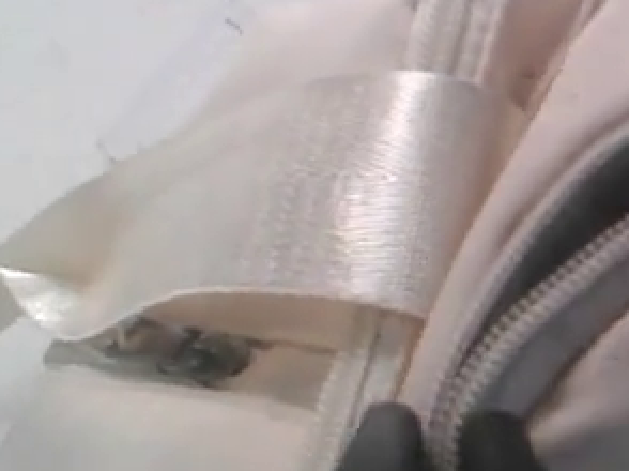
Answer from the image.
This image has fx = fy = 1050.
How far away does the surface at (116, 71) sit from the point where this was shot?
The surface at (116, 71) sits about 324 millimetres away.
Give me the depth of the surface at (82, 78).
It's about 322 millimetres away.
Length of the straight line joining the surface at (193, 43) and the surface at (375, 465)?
They're about 252 millimetres apart.
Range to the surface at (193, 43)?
335 millimetres or so.
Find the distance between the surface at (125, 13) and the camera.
It's 333 millimetres away.
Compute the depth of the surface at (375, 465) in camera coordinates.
About 100 millimetres from the camera.
